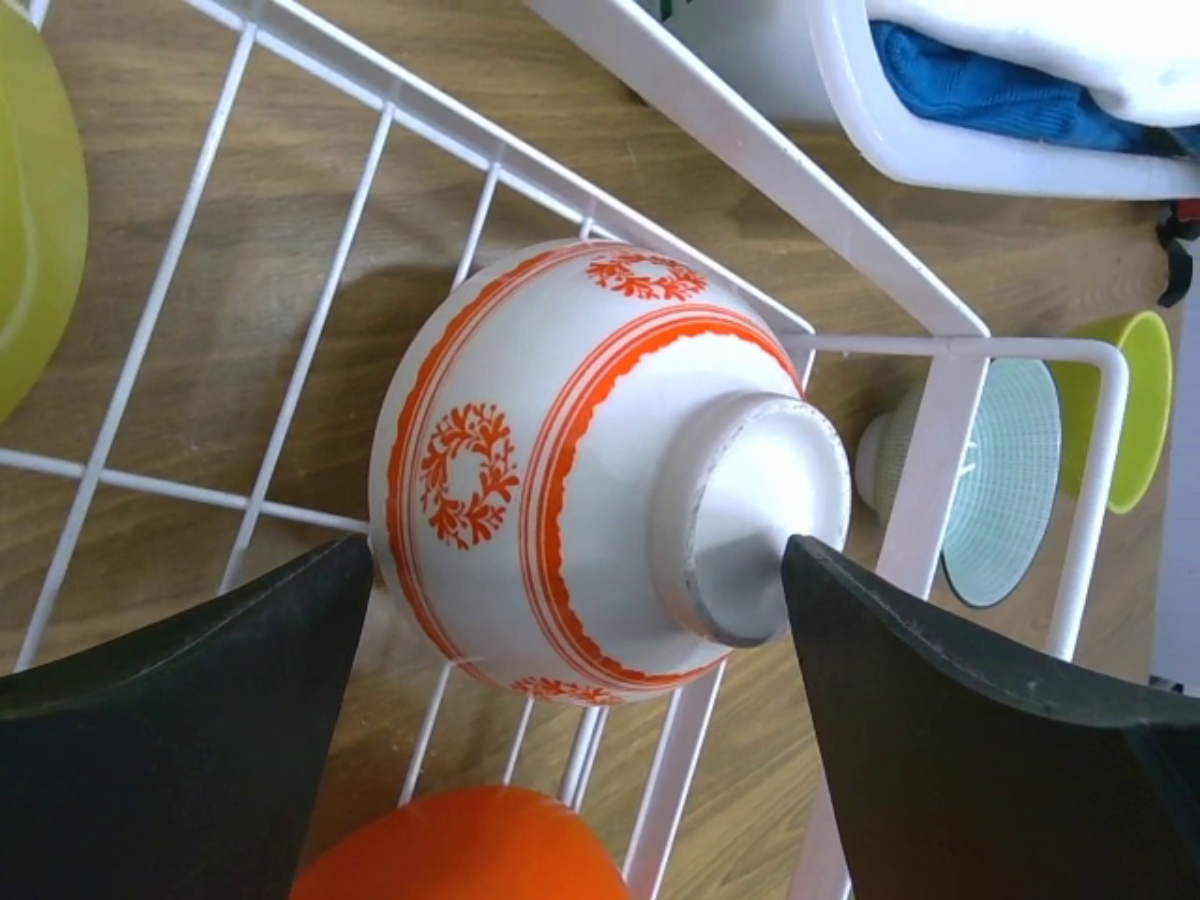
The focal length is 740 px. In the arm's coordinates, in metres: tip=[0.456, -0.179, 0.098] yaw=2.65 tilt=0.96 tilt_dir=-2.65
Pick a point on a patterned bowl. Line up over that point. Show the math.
Patterned bowl: pixel (602, 454)
Where the gripper would land: (573, 551)
Gap right in the image ~ -0.006 m, after correcting for the viewing angle (in raw pixels, the point is right of the landing spot)
Gap up in the image ~ 0.022 m
Image right, in the arm's axes = (cos(yaw), sin(yaw)) = (cos(2.65), sin(2.65)) = (-0.882, 0.472)
Image up, in the arm's axes = (-sin(yaw), cos(yaw)) = (-0.472, -0.882)
Move = gap right * image right + gap up * image up = -0.006 * (-0.882, 0.472) + 0.022 * (-0.472, -0.882) = (-0.005, -0.022) m
Goal = tip + move = (0.456, -0.179) + (-0.005, -0.022) = (0.451, -0.201) m
Distance to move = sqrt((-0.005)**2 + (-0.022)**2) = 0.023 m
Already lined up (within 0.02 m)? 0.023 >= 0.02, so no
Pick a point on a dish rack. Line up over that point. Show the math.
Dish rack: pixel (610, 29)
Where the gripper would land: (573, 551)
Gap right in the image ~ -0.014 m, after correcting for the viewing angle (in raw pixels, the point is right of the landing spot)
Gap up in the image ~ 0.086 m
Image right, in the arm's axes = (cos(yaw), sin(yaw)) = (cos(2.65), sin(2.65)) = (-0.882, 0.472)
Image up, in the arm's axes = (-sin(yaw), cos(yaw)) = (-0.472, -0.882)
Move = gap right * image right + gap up * image up = -0.014 * (-0.882, 0.472) + 0.086 * (-0.472, -0.882) = (-0.028, -0.082) m
Goal = tip + move = (0.456, -0.179) + (-0.028, -0.082) = (0.428, -0.261) m
Distance to move = sqrt((-0.028)**2 + (-0.082)**2) = 0.087 m
Already lined up (within 0.02 m)? 0.087 >= 0.02, so no
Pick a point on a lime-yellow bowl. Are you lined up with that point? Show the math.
Lime-yellow bowl: pixel (1139, 336)
Where the gripper would land: (573, 551)
Gap right in the image ~ 0.408 m
Gap up in the image ~ 0.054 m
Image right, in the arm's axes = (cos(yaw), sin(yaw)) = (cos(2.65), sin(2.65)) = (-0.882, 0.472)
Image up, in the arm's axes = (-sin(yaw), cos(yaw)) = (-0.472, -0.882)
Move = gap right * image right + gap up * image up = 0.408 * (-0.882, 0.472) + 0.054 * (-0.472, -0.882) = (-0.385, 0.145) m
Goal = tip + move = (0.456, -0.179) + (-0.385, 0.145) = (0.071, -0.034) m
Distance to move = sqrt((-0.385)**2 + 0.145**2) = 0.411 m
Lined up (within 0.02 m)? 0.411 >= 0.02, so no
